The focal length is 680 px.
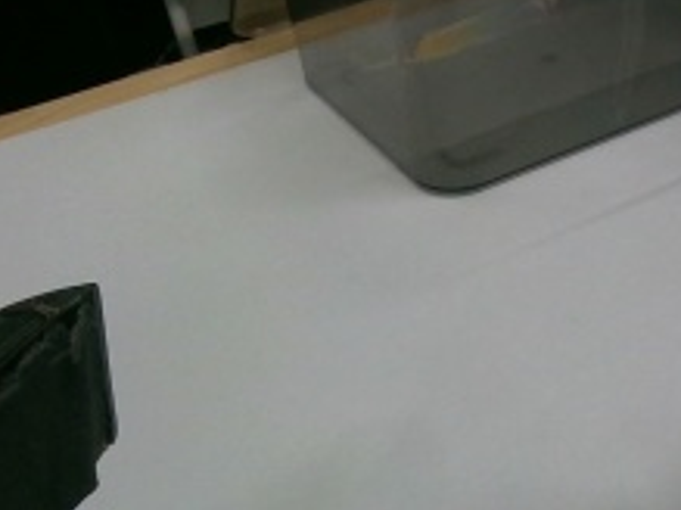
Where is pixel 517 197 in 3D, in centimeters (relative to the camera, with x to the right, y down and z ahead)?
(7.0, -2.2, 26.4)

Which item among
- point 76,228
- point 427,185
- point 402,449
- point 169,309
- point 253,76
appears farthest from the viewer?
point 253,76

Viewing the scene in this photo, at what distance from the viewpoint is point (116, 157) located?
0.35 meters

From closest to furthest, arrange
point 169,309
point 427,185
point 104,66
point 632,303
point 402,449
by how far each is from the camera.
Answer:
1. point 402,449
2. point 632,303
3. point 169,309
4. point 427,185
5. point 104,66

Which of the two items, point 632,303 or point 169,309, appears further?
point 169,309

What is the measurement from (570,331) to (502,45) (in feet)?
0.35

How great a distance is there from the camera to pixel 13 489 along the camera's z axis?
7.0cm

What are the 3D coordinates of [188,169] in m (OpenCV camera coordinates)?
(-0.072, -0.040, 0.328)

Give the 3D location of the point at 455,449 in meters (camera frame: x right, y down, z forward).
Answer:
(0.031, 0.052, 0.177)

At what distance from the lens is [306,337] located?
22.3cm

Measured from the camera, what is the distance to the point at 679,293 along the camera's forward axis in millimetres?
207

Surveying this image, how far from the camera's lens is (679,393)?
17.8cm

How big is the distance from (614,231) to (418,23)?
10.0 cm

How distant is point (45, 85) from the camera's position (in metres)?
1.67

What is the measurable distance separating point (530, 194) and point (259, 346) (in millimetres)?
122

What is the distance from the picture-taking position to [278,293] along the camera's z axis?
0.24 meters

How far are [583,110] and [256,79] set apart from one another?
202 millimetres

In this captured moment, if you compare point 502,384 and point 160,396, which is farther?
point 160,396

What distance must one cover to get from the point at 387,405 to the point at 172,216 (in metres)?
0.15

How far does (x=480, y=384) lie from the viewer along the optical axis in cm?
19.4

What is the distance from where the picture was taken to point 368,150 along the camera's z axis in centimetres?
31.2

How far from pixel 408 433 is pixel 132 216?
176mm

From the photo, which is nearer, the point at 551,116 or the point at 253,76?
the point at 551,116
